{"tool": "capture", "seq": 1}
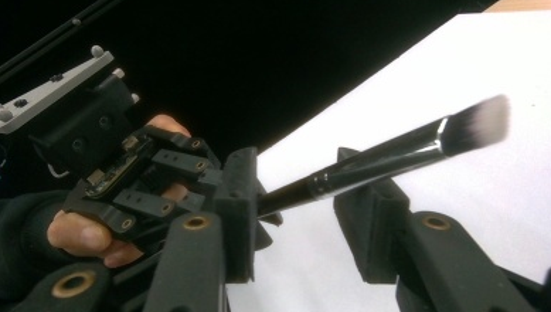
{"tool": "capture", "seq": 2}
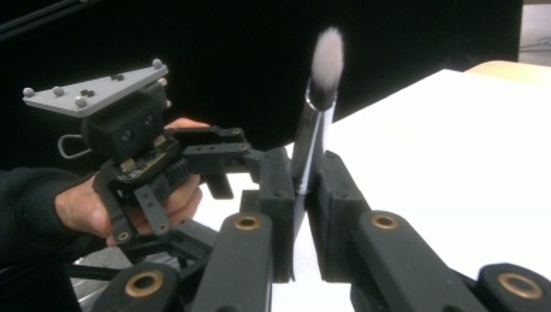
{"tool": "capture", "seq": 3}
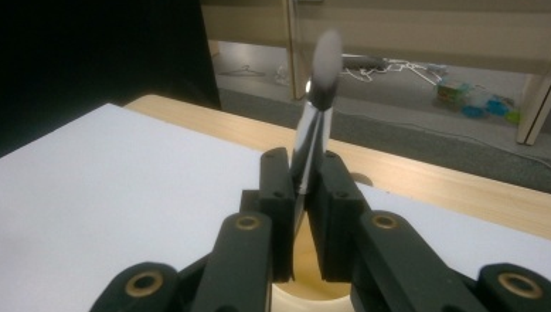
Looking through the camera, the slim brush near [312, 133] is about 8.1 centimeters away.
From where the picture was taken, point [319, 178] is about 8.9 centimeters away.
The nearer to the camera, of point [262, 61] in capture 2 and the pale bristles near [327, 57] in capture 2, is the pale bristles near [327, 57] in capture 2.
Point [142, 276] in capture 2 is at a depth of 5.5 centimeters.
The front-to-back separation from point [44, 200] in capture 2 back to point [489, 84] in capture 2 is 16.8 centimeters.
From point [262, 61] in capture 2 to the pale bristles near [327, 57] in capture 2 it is 105.7 centimeters.
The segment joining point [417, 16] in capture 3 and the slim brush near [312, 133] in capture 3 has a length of 157.8 centimeters.
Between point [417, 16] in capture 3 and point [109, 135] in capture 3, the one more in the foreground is point [109, 135] in capture 3.
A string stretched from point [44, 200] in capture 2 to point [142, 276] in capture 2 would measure 29.8 centimeters.
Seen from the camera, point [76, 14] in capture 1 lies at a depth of 91.2 centimeters.
